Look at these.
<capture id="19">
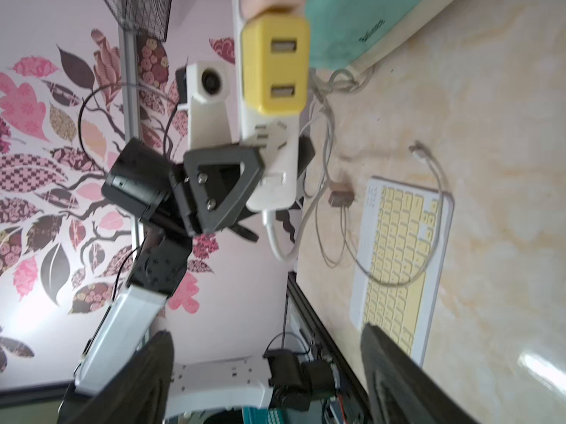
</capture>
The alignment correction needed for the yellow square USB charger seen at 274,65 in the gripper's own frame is 0 cm to the right and 9 cm up.
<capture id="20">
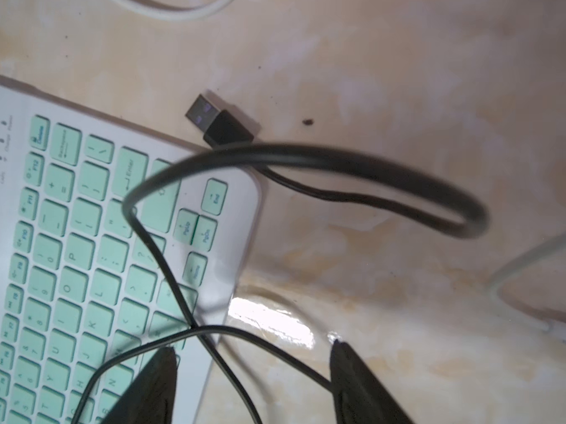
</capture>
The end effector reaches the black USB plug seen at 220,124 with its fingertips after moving 1 cm to the left, 6 cm up and 6 cm forward.
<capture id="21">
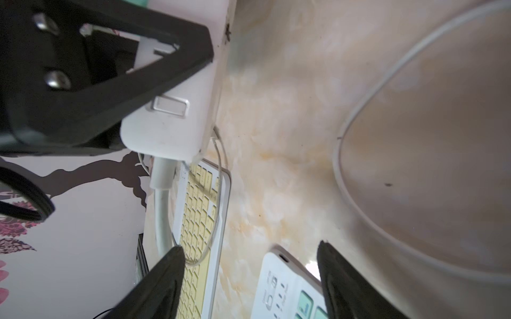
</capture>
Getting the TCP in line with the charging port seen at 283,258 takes 3 cm to the right and 4 cm down.
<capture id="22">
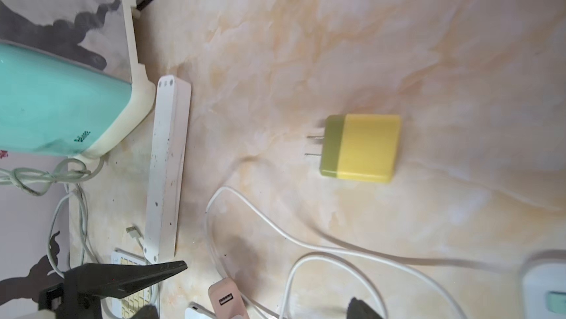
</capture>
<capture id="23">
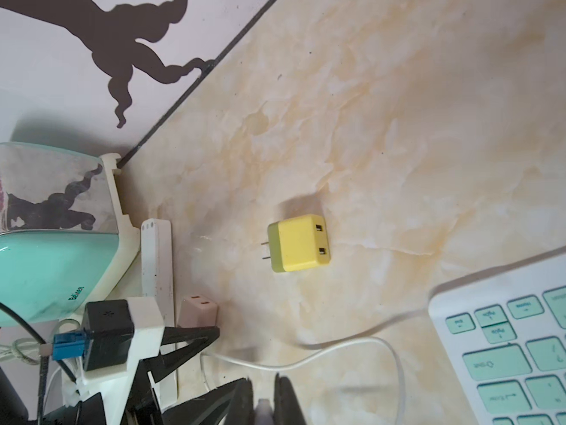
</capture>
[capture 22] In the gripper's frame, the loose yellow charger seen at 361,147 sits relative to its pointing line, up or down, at 5 cm up.
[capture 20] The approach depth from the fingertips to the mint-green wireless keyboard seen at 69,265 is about 5 cm.
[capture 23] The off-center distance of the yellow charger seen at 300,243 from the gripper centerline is 3 cm to the right.
